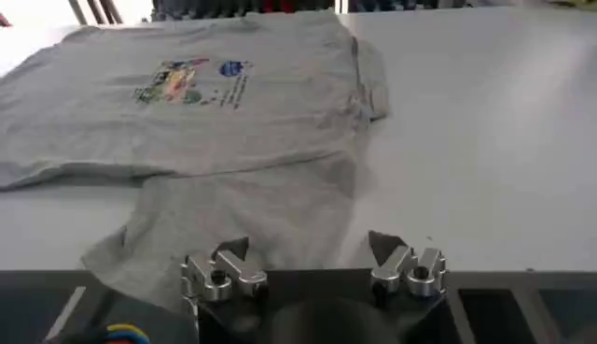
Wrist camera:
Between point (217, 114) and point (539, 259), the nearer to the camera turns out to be point (539, 259).
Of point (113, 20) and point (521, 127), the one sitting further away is point (113, 20).
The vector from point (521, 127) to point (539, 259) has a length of 6.5 in.
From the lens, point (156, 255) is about 8.8 in away.
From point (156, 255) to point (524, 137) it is 13.8 in.
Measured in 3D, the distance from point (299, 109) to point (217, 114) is 3.7 in.
